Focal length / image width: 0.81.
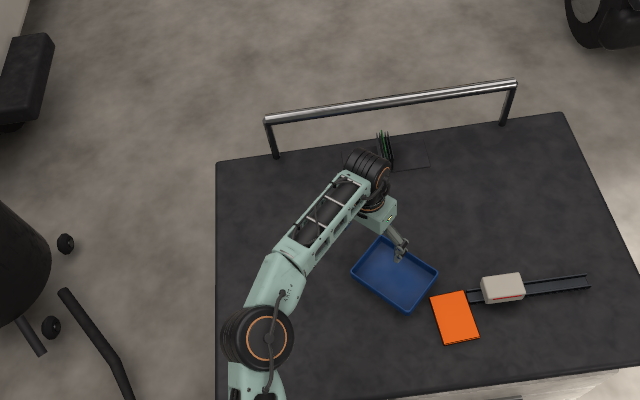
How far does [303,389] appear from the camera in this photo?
107.0 cm

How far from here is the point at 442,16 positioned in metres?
2.75

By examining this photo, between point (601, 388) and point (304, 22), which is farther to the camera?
point (304, 22)

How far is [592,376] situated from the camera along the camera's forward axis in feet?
3.62

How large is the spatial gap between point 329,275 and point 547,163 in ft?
2.01

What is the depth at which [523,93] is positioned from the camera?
2425mm

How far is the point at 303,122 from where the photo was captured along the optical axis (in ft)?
8.09

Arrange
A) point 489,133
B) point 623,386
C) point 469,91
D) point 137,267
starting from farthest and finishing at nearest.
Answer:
point 137,267 > point 623,386 > point 489,133 > point 469,91

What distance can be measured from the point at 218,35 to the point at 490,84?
1977mm

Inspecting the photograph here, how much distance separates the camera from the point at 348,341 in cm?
111.3

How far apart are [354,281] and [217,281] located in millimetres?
319

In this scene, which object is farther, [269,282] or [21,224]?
[21,224]

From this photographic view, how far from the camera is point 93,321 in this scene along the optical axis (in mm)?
2038

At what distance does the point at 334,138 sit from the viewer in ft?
7.86

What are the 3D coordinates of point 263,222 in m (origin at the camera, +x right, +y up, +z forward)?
(-0.139, -0.056, 1.289)

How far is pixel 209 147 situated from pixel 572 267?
5.656 ft

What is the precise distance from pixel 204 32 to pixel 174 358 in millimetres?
1781

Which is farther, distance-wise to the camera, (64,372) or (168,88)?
(168,88)

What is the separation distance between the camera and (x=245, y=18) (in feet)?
9.52

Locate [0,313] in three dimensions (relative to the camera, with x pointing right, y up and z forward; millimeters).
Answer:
(-1108, -394, 1812)

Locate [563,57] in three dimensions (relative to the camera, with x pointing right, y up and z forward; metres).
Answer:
(1.174, 0.687, 2.518)

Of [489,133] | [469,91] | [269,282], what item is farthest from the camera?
[489,133]

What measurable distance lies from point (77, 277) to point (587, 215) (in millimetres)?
1890
